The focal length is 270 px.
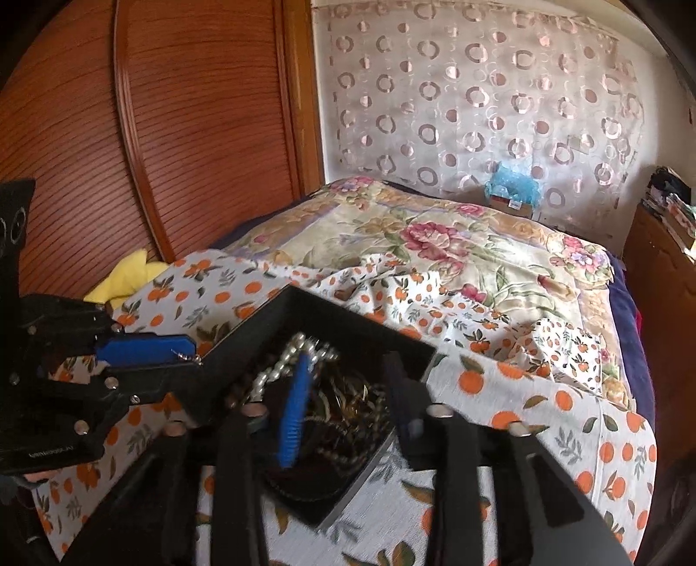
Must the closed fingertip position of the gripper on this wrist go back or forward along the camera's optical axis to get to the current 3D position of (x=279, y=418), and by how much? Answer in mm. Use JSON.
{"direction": "back", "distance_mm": 49}

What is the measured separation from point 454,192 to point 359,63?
3.918 ft

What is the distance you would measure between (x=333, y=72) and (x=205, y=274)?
6.724 feet

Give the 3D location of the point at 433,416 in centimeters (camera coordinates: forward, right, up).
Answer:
(7.5, 2.7, -3.8)

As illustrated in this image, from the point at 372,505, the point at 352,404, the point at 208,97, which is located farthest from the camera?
the point at 208,97

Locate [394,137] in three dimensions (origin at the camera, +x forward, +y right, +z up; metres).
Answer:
(1.680, 0.346, 1.130)

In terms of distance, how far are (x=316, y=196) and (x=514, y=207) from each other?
3.804 feet

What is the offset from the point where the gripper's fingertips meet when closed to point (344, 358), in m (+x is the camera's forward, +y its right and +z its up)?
(0.076, -0.003, -0.014)

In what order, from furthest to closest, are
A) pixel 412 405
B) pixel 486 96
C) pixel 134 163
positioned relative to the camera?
pixel 486 96 > pixel 134 163 > pixel 412 405

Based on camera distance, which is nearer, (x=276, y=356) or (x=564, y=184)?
(x=276, y=356)

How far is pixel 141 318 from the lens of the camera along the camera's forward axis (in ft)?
0.90

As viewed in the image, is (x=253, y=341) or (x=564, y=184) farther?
(x=564, y=184)

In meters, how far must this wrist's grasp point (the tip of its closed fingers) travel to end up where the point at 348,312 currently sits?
0.06

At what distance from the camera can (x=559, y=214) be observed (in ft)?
4.30

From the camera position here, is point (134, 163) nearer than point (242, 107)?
Yes

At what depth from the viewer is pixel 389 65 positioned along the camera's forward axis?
1322 millimetres

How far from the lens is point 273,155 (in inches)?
40.27

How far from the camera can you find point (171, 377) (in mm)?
104

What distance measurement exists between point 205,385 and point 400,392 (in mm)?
146

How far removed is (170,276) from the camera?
1.118 ft

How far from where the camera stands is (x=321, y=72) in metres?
1.56

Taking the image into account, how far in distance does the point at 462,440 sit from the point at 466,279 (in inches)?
29.08

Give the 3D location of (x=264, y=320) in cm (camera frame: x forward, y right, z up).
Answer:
(20.1, -6.4, -2.0)

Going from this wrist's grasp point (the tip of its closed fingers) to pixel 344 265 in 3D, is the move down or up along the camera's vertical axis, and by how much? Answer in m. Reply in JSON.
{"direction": "up", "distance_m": 0.119}

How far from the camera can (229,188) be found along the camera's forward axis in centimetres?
89.8

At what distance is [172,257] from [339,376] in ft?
2.77

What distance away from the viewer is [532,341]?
0.44 m
